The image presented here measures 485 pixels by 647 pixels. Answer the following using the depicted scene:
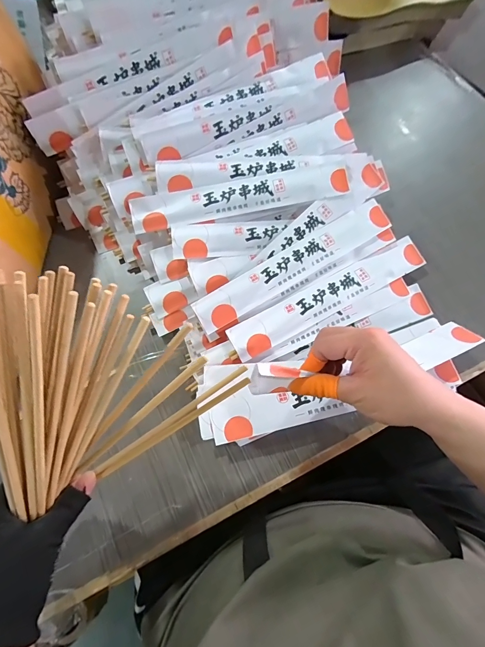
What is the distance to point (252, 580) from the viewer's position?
26.9 centimetres

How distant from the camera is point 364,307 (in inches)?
16.70

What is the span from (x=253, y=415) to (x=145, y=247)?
0.858ft

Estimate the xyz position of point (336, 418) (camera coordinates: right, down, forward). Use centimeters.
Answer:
(11.1, 11.2, 39.0)

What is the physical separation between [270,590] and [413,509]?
186mm

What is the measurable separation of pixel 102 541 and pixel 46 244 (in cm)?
39.7

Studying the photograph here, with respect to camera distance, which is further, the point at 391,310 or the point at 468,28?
the point at 468,28

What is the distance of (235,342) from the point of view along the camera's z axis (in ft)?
1.298

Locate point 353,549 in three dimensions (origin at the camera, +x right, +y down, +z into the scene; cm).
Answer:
(9.5, 19.3, 28.4)

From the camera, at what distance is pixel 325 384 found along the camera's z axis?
11.89 inches

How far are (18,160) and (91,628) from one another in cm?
100.1

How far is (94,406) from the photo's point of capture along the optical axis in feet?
0.847

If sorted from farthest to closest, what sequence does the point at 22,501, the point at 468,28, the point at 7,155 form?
1. the point at 468,28
2. the point at 7,155
3. the point at 22,501

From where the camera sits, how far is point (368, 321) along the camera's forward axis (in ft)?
1.390

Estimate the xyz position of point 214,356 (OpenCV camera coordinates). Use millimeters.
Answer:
(-33, 40, 400)

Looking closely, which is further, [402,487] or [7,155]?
[7,155]

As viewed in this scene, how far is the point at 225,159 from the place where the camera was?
437 millimetres

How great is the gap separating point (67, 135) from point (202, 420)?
411 mm

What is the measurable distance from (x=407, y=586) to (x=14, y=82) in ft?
2.184

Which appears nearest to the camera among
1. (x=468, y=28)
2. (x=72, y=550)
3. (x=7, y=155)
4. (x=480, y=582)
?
(x=480, y=582)

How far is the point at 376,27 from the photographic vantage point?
1.990 feet

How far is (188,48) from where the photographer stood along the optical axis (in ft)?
1.402

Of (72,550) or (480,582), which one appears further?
(72,550)
